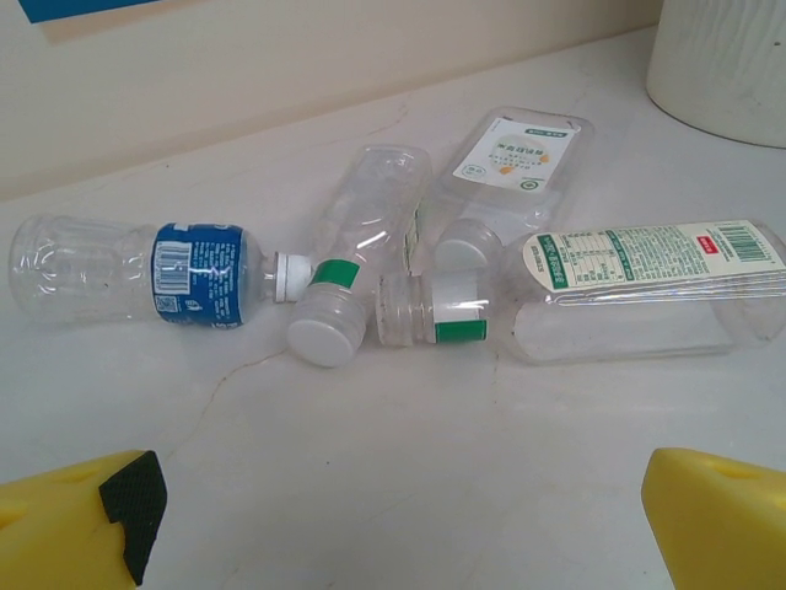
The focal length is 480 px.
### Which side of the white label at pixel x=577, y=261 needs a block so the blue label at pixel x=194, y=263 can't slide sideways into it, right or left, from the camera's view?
left

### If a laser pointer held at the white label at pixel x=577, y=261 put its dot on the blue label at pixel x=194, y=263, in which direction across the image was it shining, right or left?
left

